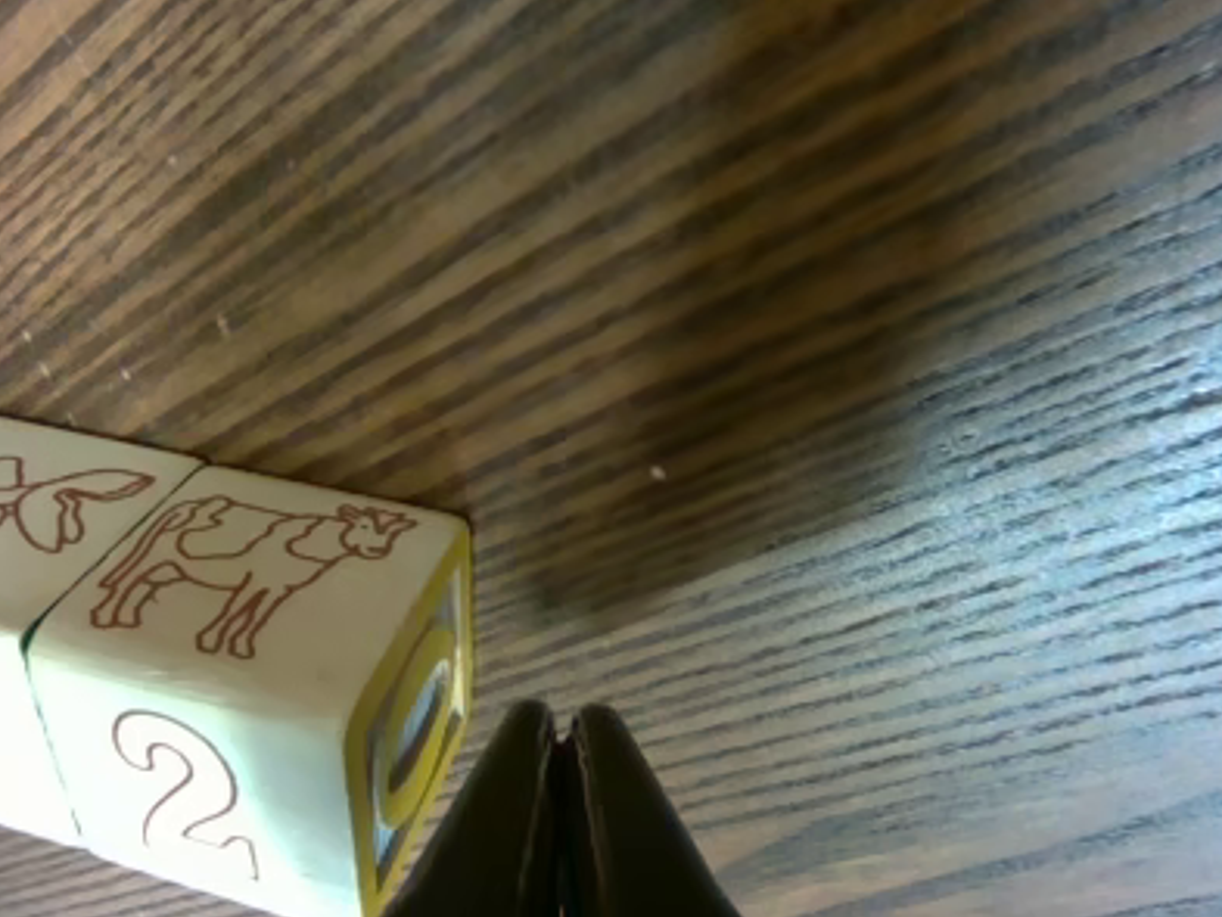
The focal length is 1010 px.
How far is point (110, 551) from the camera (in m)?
0.096
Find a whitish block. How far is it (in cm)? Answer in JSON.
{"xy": [250, 654], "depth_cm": 8.5}
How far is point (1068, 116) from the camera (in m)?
0.071
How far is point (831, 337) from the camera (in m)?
0.084
